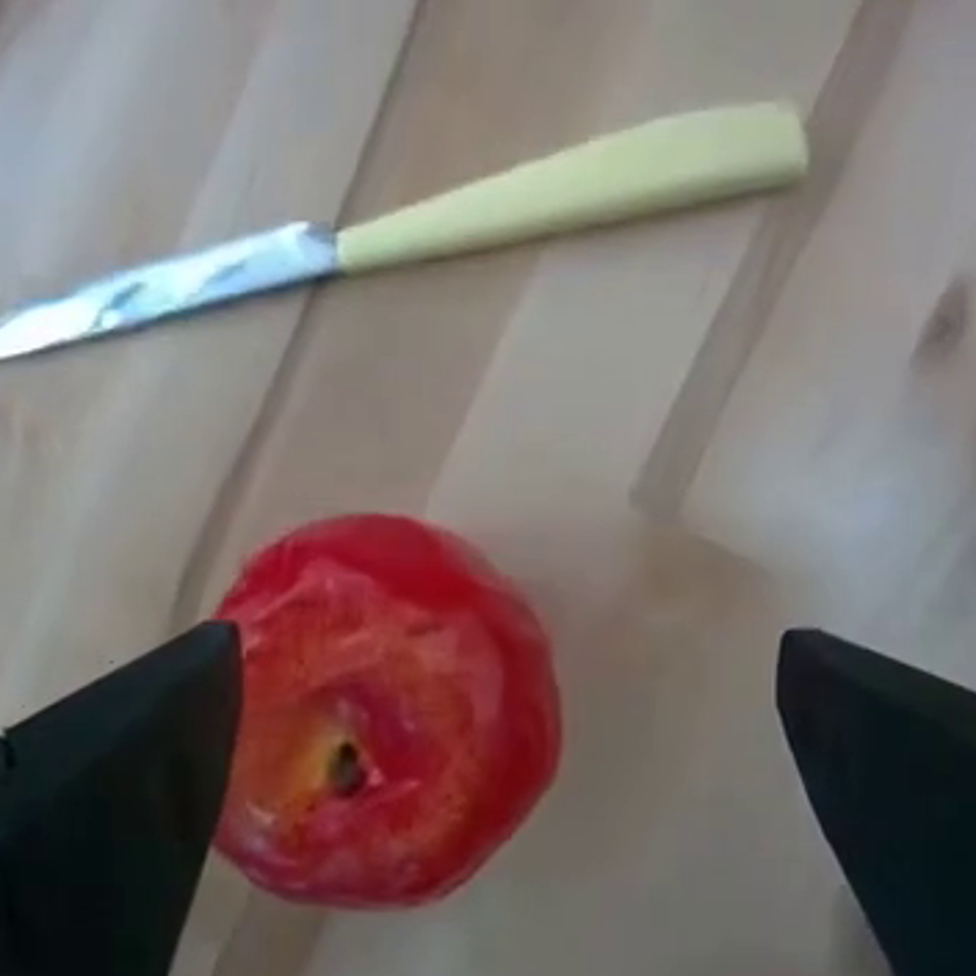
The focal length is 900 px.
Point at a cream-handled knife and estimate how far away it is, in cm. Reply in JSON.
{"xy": [684, 161], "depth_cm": 20.0}
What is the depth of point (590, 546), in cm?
21.5
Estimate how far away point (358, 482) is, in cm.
22.5
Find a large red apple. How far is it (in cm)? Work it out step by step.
Position in the image: (396, 758)
Edges: (385, 906), (390, 516)
Size in pixels = √((390 − 385)² + (906 − 516)²) = 390 px
True size ≈ 7.1 cm
Depth = focal length × true size / size in pixels = 900 × 7.1 / 390 = 16.4 cm
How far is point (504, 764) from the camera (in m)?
0.159
